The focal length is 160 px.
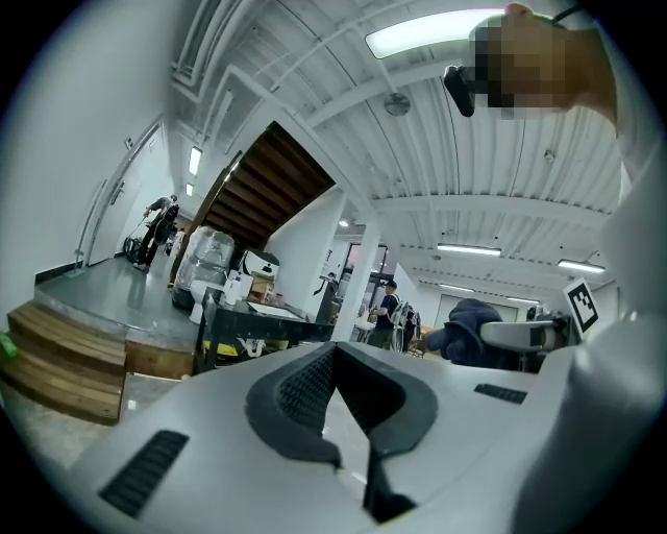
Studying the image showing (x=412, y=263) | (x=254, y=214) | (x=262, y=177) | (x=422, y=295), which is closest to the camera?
(x=262, y=177)

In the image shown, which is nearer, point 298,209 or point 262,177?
point 262,177

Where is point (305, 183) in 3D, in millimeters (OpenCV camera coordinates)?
(-438, -1295, 2290)

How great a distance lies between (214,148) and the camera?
204.3 centimetres

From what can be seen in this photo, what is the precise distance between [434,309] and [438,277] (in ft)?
3.97

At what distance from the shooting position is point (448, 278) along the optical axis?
4425 mm

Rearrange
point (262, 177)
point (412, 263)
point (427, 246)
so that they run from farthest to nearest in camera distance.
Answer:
point (412, 263) → point (427, 246) → point (262, 177)

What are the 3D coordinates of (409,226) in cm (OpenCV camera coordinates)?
(157.1, -80.4, 305.5)

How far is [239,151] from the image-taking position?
1.91 meters

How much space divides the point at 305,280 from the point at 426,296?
16.381ft

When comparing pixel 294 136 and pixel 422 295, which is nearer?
pixel 294 136

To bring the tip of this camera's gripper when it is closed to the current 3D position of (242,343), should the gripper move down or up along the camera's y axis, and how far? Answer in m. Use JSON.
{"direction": "down", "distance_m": 0.711}

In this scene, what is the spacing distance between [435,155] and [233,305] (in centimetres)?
238.1

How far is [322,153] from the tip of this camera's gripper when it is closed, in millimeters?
2127

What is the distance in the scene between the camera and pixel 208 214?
233.1 centimetres

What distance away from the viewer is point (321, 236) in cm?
226.1

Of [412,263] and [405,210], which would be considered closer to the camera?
[405,210]

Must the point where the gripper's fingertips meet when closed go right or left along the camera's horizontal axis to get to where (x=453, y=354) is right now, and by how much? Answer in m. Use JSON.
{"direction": "right", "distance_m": 0.128}

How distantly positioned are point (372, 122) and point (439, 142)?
2.428 ft

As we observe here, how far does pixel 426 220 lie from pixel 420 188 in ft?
2.79

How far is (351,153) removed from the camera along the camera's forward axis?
1819 millimetres

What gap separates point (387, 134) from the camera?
1384 mm

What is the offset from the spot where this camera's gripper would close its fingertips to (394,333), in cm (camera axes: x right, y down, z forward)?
(95.6, 102.7, 218.5)

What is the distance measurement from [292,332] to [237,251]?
227.1 centimetres

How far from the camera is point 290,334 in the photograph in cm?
103.6

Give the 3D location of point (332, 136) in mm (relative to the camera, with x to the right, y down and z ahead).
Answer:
(-9, -1588, 1614)

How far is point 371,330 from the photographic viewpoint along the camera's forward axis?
2558mm
